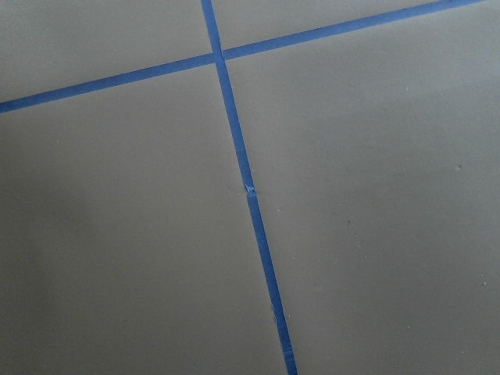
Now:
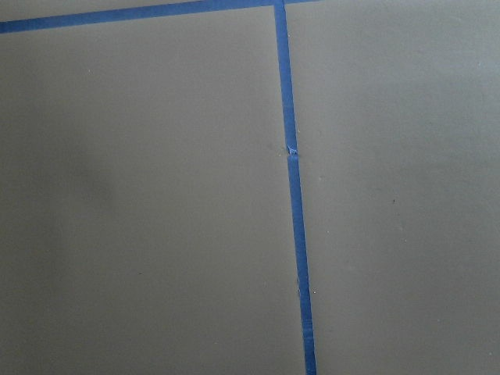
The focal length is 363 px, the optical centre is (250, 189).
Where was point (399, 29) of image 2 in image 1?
[330, 68]
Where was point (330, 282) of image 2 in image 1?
[302, 304]
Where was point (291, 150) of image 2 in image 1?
[249, 188]
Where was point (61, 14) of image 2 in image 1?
[27, 95]
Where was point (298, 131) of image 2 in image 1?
[252, 170]
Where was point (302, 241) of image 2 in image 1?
[271, 269]
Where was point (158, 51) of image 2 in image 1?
[117, 116]
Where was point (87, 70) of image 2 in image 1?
[56, 141]
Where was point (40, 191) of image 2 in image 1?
[25, 255]
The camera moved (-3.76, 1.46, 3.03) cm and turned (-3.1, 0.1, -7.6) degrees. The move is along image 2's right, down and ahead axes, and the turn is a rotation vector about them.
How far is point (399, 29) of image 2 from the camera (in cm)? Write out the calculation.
Same point in image 1: (330, 68)
Lens distortion: small
Corrected for the turn = (330, 68) rotated by (3.1, -0.1, 7.6) degrees = (348, 58)
Parallax in x = 348 - 399 = -51 px
Pixels from centre = 348 - 250 = 98 px
Depth = (focal length · move right - pixels from centre · move ahead) / parallax = (363 · (-3.76) - 98 · 3.03) / (-51) = (-1364.88 - 296.94) / (-51) = -1661.82 / (-51) = 32.6 cm
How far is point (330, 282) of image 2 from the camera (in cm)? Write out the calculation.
Same point in image 1: (302, 304)
Lens distortion: small
Corrected for the turn = (302, 304) rotated by (3.1, -0.1, 7.6) degrees = (286, 288)
Parallax in x = 286 - 330 = -44 px
Pixels from centre = 286 - 250 = 36 px
Depth = (focal length · move right - pixels from centre · move ahead) / parallax = (363 · (-3.76) - 36 · 3.03) / (-44) = (-1364.88 - 109.08) / (-44) = -1473.96 / (-44) = 33.5 cm
